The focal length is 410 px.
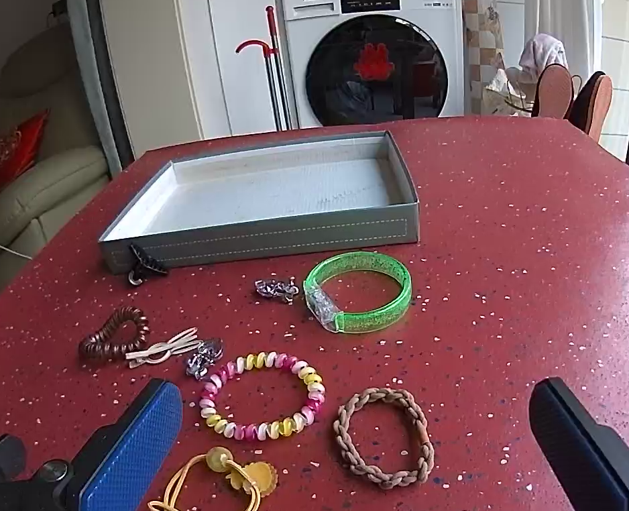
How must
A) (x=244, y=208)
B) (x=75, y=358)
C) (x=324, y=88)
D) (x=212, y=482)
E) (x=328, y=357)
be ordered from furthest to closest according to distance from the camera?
(x=324, y=88) → (x=244, y=208) → (x=75, y=358) → (x=328, y=357) → (x=212, y=482)

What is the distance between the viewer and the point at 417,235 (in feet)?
1.10

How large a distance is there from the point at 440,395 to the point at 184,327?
0.19 metres

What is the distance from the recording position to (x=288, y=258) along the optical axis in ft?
1.14

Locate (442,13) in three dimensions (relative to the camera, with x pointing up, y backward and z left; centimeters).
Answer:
(83.5, -118.7, -41.9)

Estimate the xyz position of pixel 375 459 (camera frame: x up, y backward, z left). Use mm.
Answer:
(-101, -185, -28)

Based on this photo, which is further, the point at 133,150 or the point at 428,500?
the point at 133,150

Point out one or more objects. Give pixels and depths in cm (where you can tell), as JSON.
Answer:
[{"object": "grey tray", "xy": [258, 237], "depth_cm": 34.1}, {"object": "green bangle", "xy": [362, 294]}, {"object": "brown braided band", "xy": [385, 438]}, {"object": "yellow cord tie", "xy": [214, 491]}, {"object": "brown coil tie", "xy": [114, 334]}]

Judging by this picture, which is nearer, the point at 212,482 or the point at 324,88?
the point at 212,482

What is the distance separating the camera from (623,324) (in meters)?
0.22

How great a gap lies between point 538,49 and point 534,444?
3.895 feet

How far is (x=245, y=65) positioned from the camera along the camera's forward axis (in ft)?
4.53

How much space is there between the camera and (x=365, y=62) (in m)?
1.30

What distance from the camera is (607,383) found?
0.615 ft

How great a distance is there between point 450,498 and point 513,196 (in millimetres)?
321

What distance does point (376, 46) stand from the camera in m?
1.27

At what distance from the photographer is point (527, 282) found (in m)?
0.28

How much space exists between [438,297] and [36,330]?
1.162 feet
